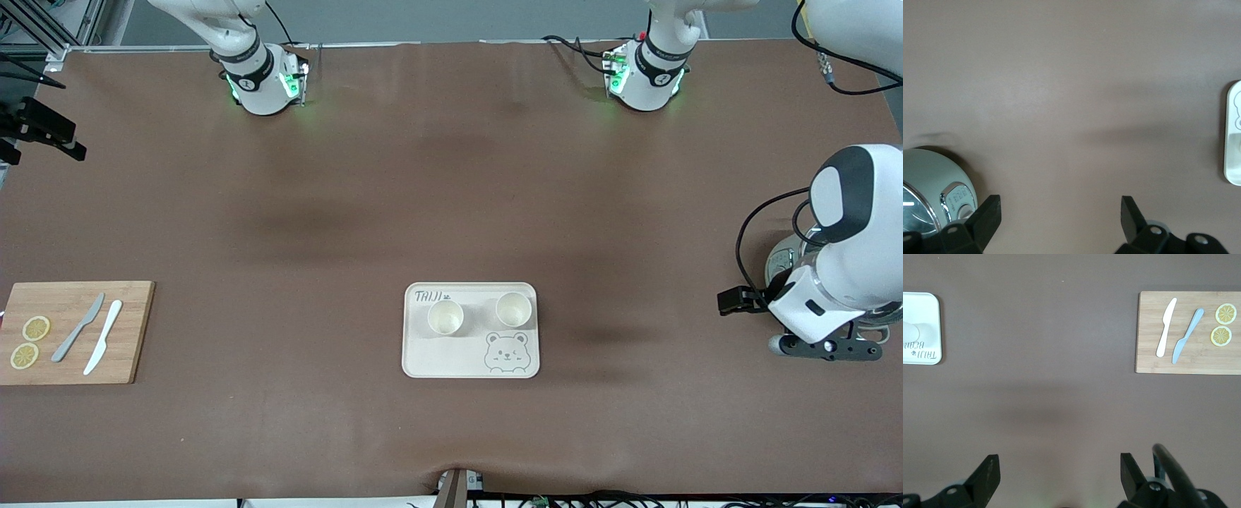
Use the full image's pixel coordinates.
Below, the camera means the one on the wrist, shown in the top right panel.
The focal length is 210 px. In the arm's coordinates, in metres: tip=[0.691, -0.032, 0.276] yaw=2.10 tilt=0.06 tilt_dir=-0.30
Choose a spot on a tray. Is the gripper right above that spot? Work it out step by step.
Tray: at (1233, 132)
Going straight down, the gripper lands at: (1074, 141)
Gap right in the image ≈ 0.327 m
Gap up in the image ≈ 0.015 m
Image right, in the arm's axes = (cos(yaw), sin(yaw)) = (cos(2.10), sin(2.10)) = (-0.505, 0.863)
Image up, in the arm's axes = (-sin(yaw), cos(yaw)) = (-0.863, -0.505)
Move = gap right × image right + gap up × image up = 0.327 × (-0.505, 0.863) + 0.015 × (-0.863, -0.505) = (-0.178, 0.275) m
Target = tip + move = (0.691, -0.032) + (-0.178, 0.275) = (0.513, 0.243) m
Length of the move = √((-0.178)² + 0.275²) = 0.328 m
Lined up (within 0.02 m)? 0.328 ≥ 0.02, so no
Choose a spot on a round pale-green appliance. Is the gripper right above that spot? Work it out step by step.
Round pale-green appliance: at (929, 179)
Going straight down, the gripper lands at: (1074, 141)
Gap right in the image ≈ -0.259 m
Gap up in the image ≈ -0.049 m
Image right, in the arm's axes = (cos(yaw), sin(yaw)) = (cos(2.10), sin(2.10)) = (-0.505, 0.863)
Image up, in the arm's axes = (-sin(yaw), cos(yaw)) = (-0.863, -0.505)
Move = gap right × image right + gap up × image up = -0.259 × (-0.505, 0.863) + (-0.049) × (-0.863, -0.505) = (0.173, -0.199) m
Target = tip + move = (0.691, -0.032) + (0.173, -0.199) = (0.864, -0.231) m
Length of the move = √(0.173² + (-0.199)²) = 0.264 m
Lined up (within 0.02 m)? 0.264 ≥ 0.02, so no
